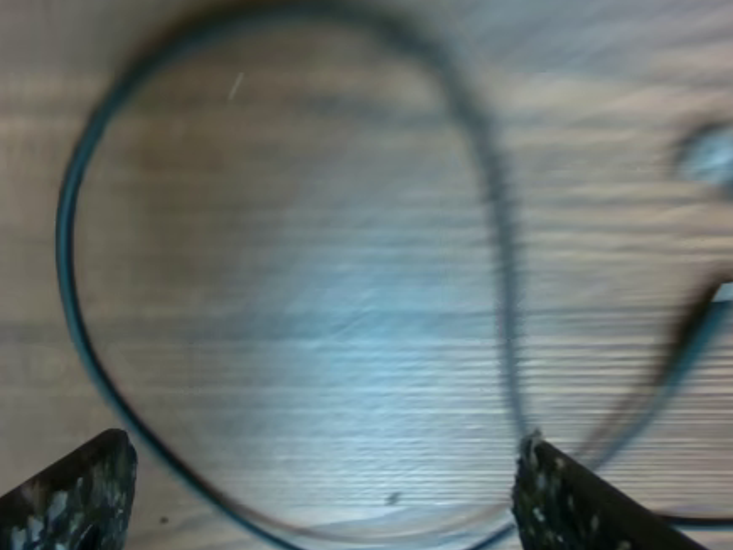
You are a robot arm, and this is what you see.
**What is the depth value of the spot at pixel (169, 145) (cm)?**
14.3 centimetres

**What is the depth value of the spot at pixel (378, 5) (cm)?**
12.8 centimetres

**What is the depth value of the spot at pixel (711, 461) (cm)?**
20.5 centimetres

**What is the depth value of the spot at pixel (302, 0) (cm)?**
12.7 centimetres

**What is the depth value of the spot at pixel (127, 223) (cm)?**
15.4 centimetres

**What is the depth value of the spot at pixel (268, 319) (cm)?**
17.1 centimetres

